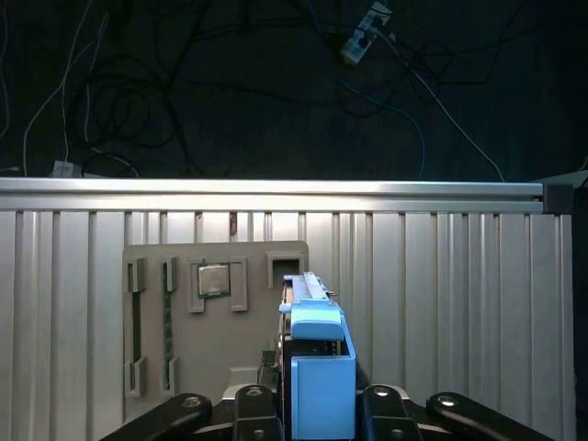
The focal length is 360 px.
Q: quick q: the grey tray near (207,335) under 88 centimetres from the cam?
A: yes
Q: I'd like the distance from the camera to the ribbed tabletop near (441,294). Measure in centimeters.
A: approximately 43.7 centimetres
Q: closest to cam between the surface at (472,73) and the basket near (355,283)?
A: basket not visible
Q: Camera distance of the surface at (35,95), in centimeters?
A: approximately 121.6 centimetres
